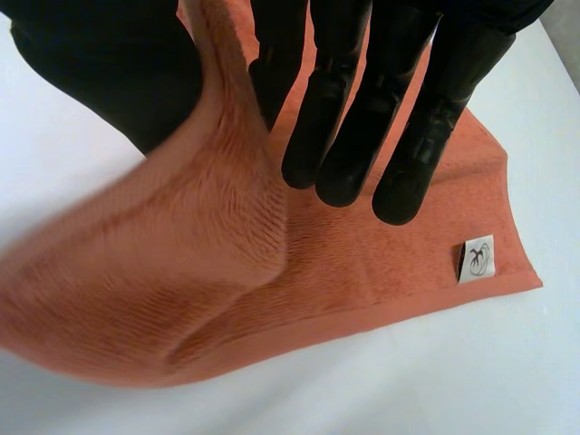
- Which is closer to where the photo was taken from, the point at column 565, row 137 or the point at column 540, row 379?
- The point at column 540, row 379.
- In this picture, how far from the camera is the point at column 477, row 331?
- 28.8 cm.
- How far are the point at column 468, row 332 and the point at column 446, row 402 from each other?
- 5.8 cm.
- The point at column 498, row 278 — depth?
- 31.7 cm.
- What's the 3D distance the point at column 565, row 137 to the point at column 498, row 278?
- 30.6 cm.
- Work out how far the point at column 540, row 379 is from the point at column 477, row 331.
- 7.5 cm.
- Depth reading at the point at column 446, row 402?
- 25.7 cm.
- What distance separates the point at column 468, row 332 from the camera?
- 28.4 cm.
